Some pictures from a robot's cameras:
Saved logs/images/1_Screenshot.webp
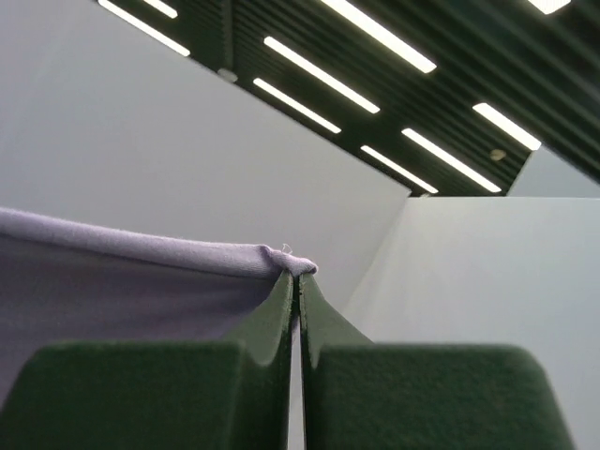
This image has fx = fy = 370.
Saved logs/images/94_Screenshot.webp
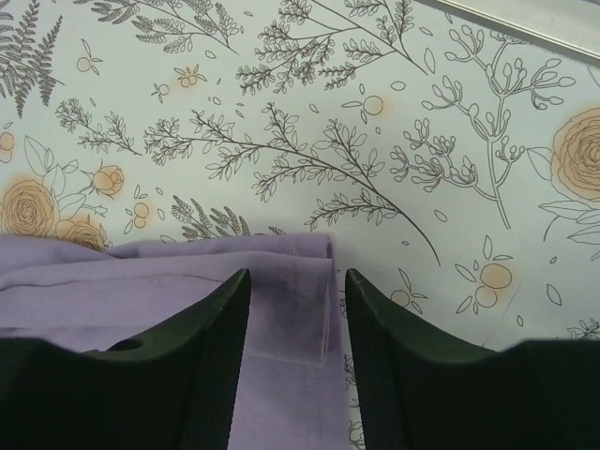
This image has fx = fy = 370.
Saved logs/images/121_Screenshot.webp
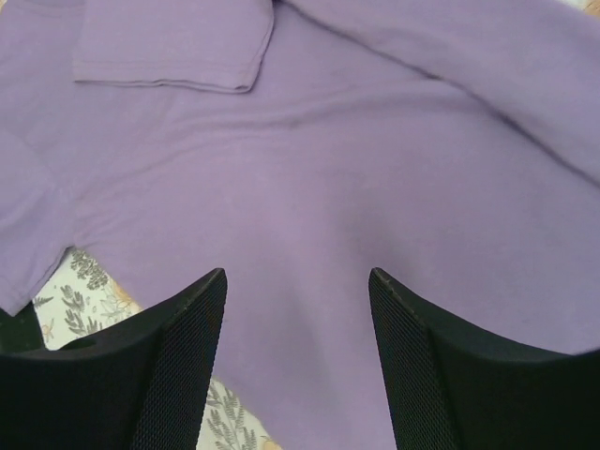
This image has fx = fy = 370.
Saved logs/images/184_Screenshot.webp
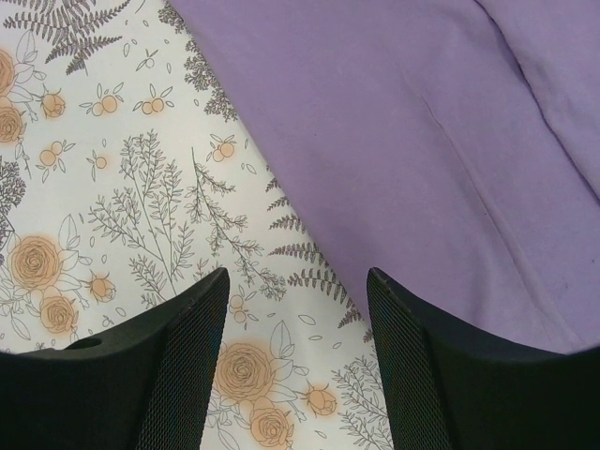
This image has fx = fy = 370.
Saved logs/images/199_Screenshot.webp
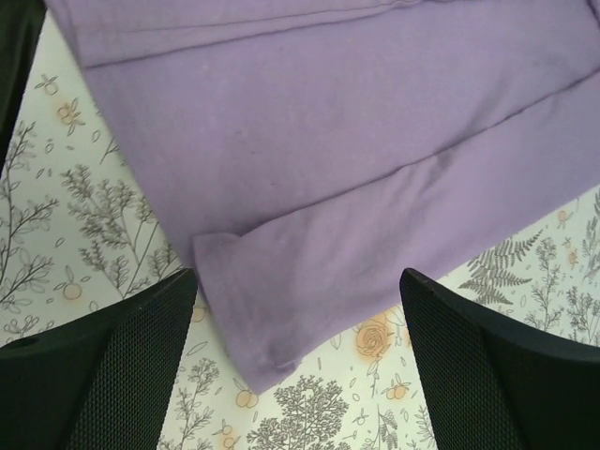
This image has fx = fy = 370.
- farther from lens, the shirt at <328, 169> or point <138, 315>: shirt at <328, 169>
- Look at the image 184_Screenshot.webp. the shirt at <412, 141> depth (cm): 24
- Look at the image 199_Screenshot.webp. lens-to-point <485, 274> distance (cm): 30
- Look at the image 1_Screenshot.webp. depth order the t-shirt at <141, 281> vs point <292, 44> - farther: point <292, 44>
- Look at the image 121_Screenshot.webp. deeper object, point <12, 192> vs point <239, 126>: point <12, 192>
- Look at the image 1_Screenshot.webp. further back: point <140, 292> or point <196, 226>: point <196, 226>
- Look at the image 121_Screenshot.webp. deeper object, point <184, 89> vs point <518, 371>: point <184, 89>
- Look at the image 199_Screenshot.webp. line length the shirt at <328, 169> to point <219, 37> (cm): 10
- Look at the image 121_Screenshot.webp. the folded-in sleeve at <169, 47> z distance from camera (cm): 33
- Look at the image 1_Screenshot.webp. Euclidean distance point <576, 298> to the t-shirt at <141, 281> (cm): 42
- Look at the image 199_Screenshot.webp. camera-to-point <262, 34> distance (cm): 22
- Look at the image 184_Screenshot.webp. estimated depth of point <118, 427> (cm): 6
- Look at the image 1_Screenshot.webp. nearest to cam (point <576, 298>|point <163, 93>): point <576, 298>
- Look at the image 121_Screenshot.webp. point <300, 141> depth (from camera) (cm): 29
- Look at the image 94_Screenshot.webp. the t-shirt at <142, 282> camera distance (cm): 18
